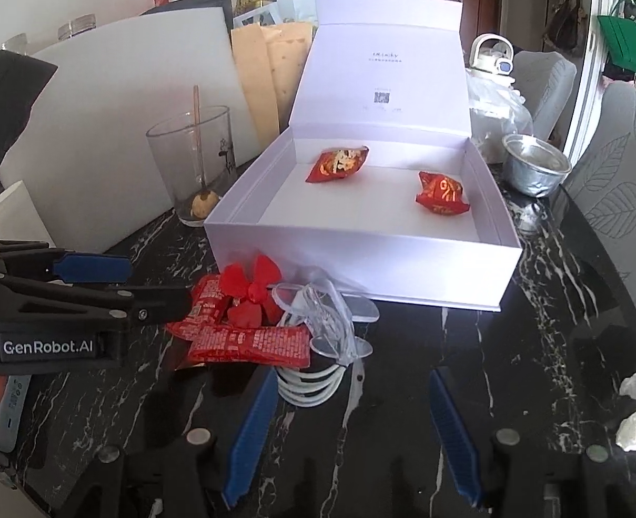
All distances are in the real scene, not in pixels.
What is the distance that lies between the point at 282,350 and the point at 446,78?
0.390m

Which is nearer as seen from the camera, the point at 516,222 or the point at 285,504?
the point at 285,504

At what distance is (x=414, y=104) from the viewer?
1.161 feet

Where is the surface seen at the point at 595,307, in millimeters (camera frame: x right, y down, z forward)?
(238, 36, 201)

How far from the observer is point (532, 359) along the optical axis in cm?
17.7

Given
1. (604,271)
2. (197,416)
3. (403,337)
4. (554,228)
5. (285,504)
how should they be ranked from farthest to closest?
(554,228) → (604,271) → (403,337) → (197,416) → (285,504)

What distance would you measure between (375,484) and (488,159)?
42.6 centimetres

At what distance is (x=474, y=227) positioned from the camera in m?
0.285

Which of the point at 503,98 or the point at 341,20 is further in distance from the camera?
the point at 341,20

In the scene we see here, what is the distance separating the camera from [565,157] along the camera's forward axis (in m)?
0.311

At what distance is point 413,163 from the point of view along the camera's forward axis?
1.230ft

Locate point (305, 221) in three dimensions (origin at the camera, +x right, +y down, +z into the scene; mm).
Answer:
(-12, -36, 311)

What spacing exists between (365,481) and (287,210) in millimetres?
256

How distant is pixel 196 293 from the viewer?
23.7 centimetres

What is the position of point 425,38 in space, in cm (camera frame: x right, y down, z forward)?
(14.8, -33.4, 38.3)

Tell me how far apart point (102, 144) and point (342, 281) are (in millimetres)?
291

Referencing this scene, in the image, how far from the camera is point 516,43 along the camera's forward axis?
7.840ft

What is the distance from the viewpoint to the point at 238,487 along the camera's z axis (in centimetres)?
6.3

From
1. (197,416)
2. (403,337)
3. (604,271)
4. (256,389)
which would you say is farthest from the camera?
(604,271)

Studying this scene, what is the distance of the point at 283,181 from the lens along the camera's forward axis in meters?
0.373

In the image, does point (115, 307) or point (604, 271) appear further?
point (604, 271)

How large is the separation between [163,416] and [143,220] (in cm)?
24.3

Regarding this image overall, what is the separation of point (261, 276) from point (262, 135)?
0.299m
